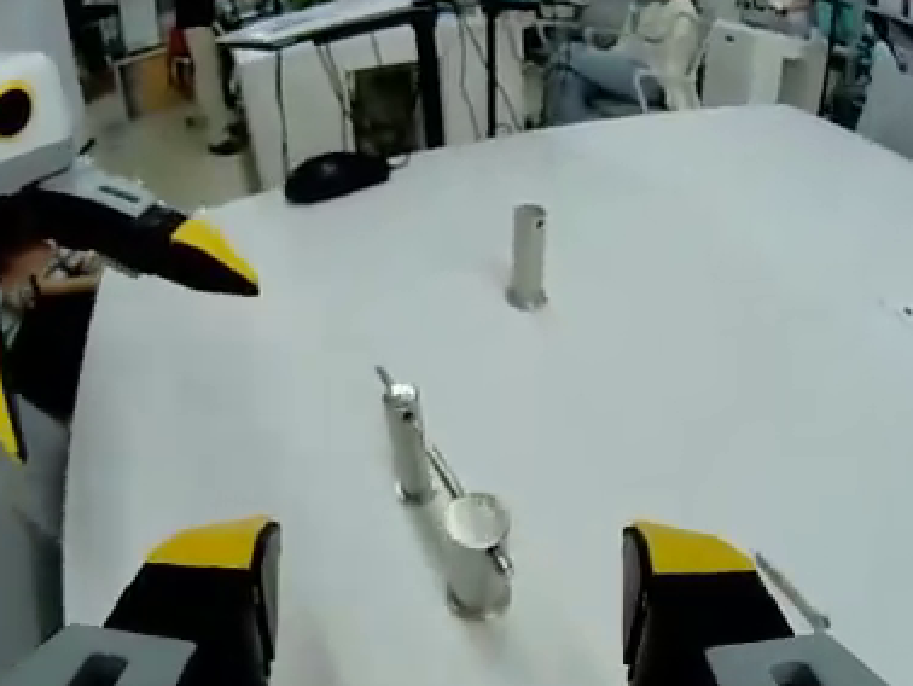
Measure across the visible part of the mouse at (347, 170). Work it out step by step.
Real span: about 10.2 cm
Opposite edges: (286, 186), (384, 162)
Span in pixels = sqrt((384 - 286)^2 + (186 - 162)^2) = 101 px
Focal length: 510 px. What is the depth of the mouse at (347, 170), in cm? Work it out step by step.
Distance from the camera = focal length * real span / span in pixels = 510 * 10.2 / 101 = 51.5 cm
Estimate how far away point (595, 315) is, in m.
0.315
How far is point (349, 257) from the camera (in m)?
0.394
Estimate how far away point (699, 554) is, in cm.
8.5
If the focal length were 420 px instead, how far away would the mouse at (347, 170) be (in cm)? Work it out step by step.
Distance from the camera = focal length * real span / span in pixels = 420 * 10.2 / 101 = 42.4 cm
